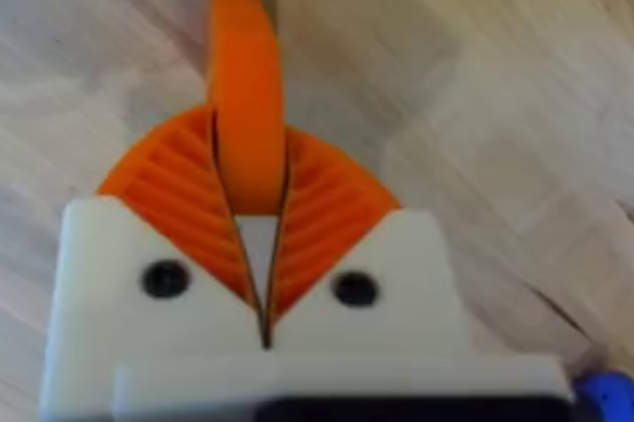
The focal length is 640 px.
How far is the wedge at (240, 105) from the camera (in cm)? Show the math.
Real span ≈ 2.1 cm
Opposite edges: (211, 108), (282, 101)
Span in pixels = √((282 - 211)² + (108 - 101)²) = 71 px
Distance = focal length · real span / span in pixels = 640 · 2.1 / 71 = 18.9 cm
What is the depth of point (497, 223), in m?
0.314
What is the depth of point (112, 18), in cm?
24.1
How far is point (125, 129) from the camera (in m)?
0.261
